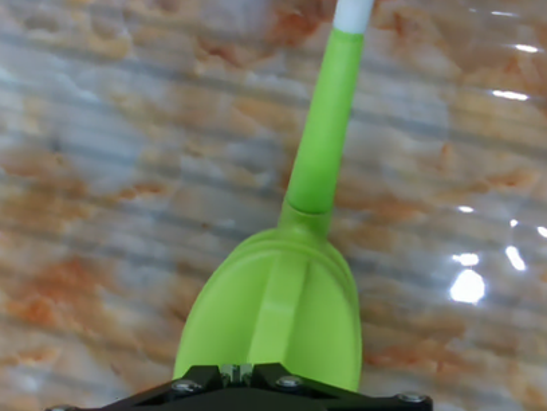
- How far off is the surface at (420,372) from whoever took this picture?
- 50.4 cm
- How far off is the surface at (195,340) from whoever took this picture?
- 37.8 cm
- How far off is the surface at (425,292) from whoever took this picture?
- 50.3 cm
